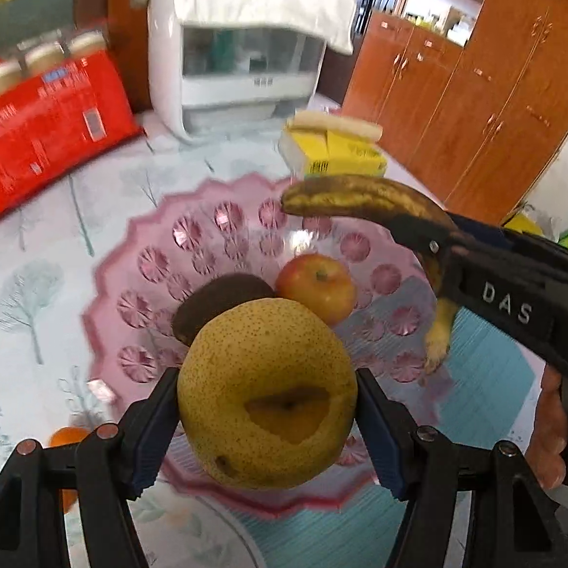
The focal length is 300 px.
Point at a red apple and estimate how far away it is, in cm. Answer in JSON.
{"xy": [316, 288], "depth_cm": 22.4}
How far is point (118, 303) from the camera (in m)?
0.197
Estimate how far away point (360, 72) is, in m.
1.548
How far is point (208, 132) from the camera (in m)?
0.401
